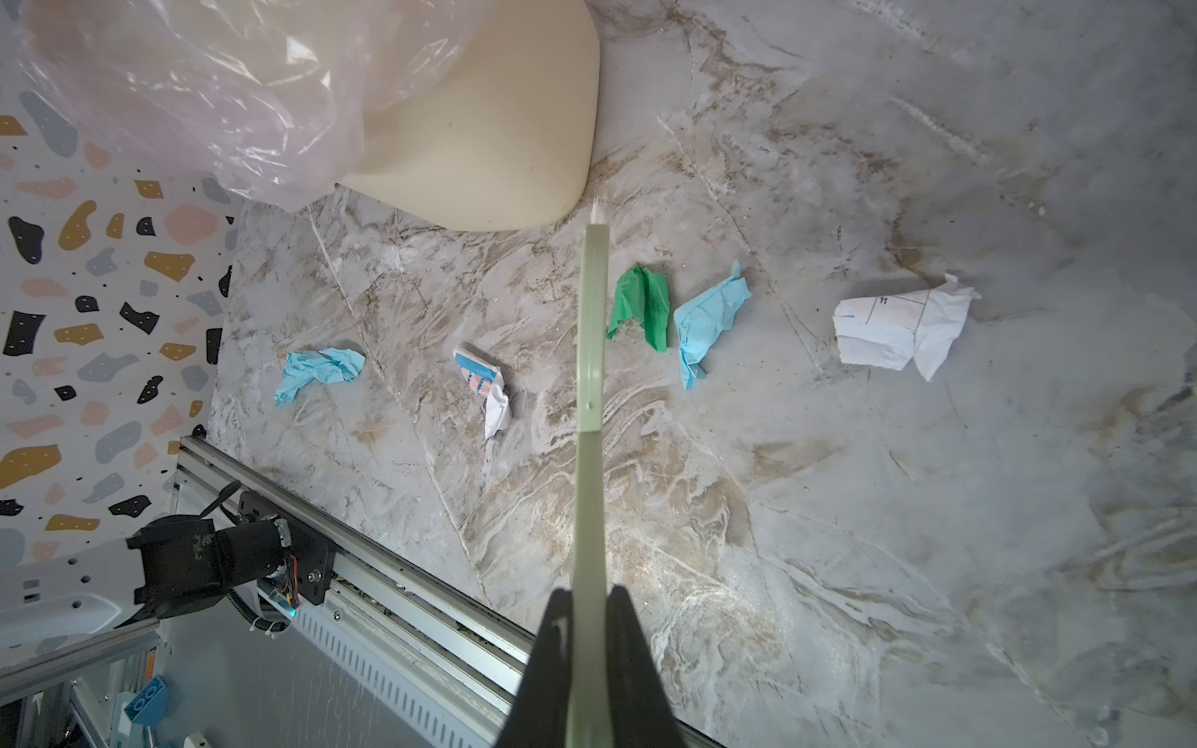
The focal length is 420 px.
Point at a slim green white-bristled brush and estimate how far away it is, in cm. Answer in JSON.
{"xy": [588, 702], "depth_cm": 6.5}
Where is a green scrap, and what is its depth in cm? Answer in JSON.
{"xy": [642, 289], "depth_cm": 32.2}
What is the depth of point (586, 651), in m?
0.073
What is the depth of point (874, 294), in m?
0.270
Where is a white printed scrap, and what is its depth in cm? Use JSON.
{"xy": [891, 331], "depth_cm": 25.0}
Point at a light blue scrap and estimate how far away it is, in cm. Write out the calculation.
Position in the image: (704, 315)
Edges: (679, 306), (722, 331)
Size in pixels = sqrt((722 - 679)^2 + (331 - 306)^2) = 50 px
Actual size: about 3.4 cm
Distance = focal length * actual size / size in pixels = 420 * 3.4 / 50 = 28.6 cm
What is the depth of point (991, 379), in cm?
24.2
